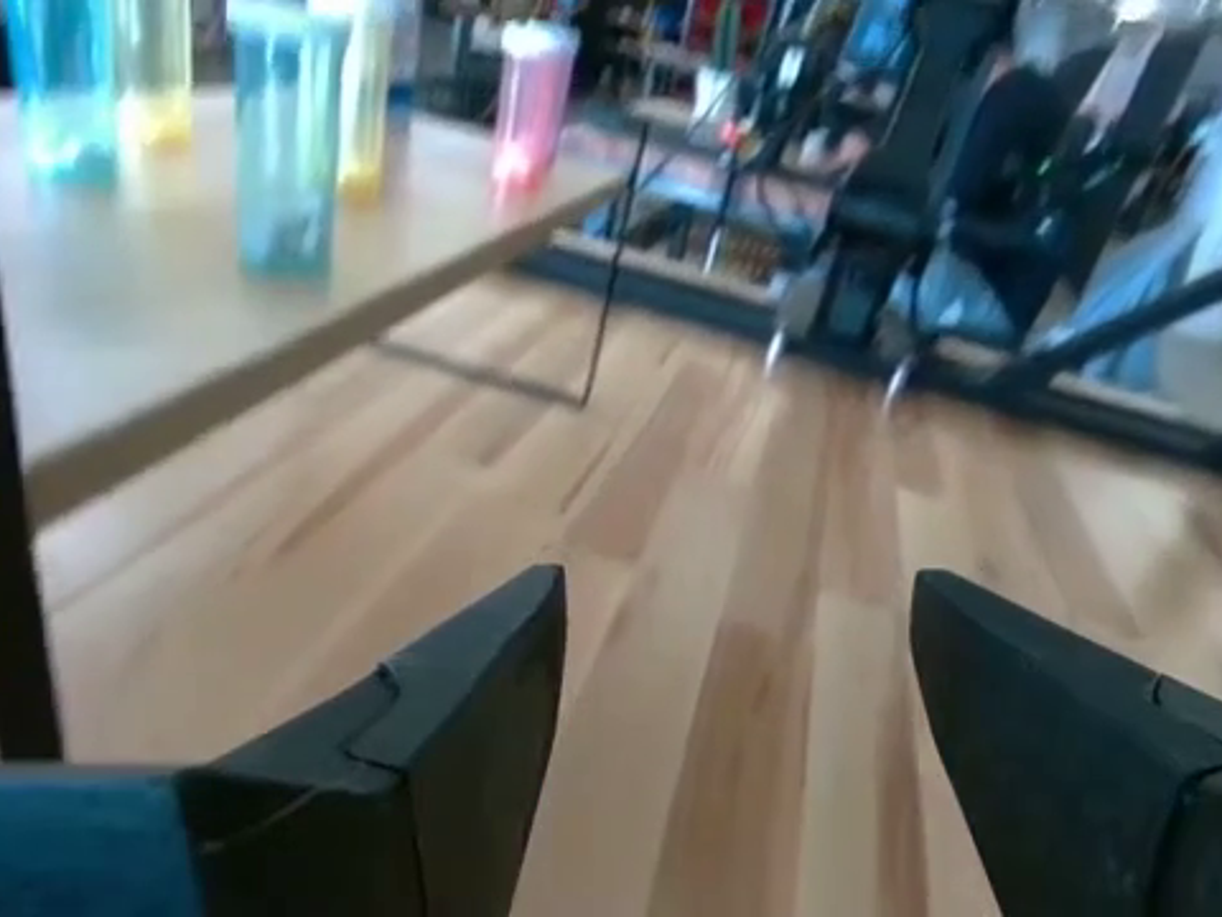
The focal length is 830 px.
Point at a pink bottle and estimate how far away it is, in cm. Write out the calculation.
Location: (535, 42)
Endpoints: (499, 102), (563, 107)
Size in pixels = √((563 - 499)² + (107 - 102)²) = 64 px
Actual size ≈ 2.7 cm
Distance from the camera = focal length · actual size / size in pixels = 830 · 2.7 / 64 = 35.0 cm
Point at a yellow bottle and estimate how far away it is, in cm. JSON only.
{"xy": [146, 123], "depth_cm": 29.2}
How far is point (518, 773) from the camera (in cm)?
8.2
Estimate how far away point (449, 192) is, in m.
0.322
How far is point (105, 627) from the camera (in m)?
0.283
